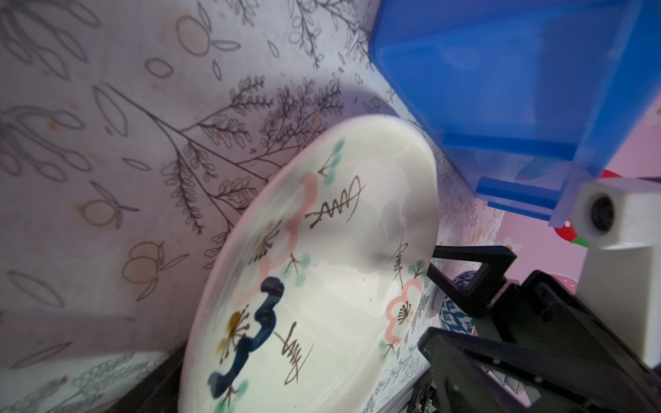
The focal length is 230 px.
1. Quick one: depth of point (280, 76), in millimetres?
approx. 91 millimetres
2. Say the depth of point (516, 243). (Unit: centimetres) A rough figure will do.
approx. 64 centimetres
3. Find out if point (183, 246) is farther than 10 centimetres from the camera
no
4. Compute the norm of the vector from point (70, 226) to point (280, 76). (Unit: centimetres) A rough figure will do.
approx. 8 centimetres
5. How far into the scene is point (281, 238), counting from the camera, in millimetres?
approx. 97 millimetres
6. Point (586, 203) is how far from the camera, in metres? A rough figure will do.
approx. 0.13 metres
